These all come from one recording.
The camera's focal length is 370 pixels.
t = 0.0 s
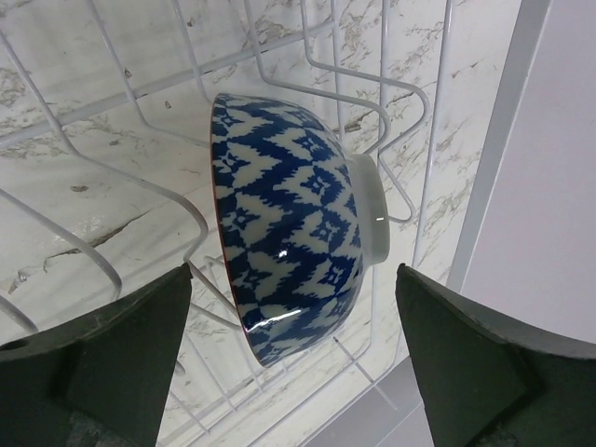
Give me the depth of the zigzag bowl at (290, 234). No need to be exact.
11 centimeters
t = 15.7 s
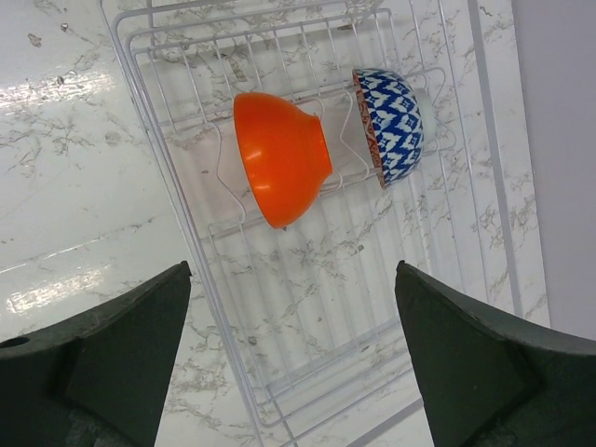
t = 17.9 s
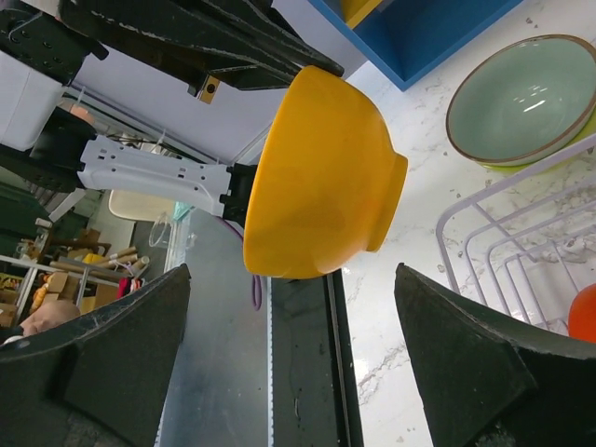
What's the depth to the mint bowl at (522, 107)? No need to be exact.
35 centimeters
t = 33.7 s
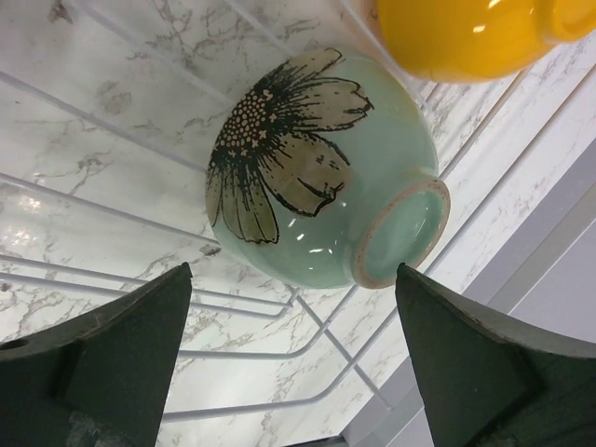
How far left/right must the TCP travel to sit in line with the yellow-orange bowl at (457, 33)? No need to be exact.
right by 6 centimeters
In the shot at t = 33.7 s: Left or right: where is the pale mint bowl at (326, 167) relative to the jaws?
right
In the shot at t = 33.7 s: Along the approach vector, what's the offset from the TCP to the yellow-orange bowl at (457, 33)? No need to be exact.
6 centimeters
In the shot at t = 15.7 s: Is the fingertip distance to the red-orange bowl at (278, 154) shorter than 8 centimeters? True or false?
false
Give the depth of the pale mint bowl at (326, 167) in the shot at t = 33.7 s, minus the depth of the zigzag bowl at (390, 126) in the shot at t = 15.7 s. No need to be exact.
-16 centimeters
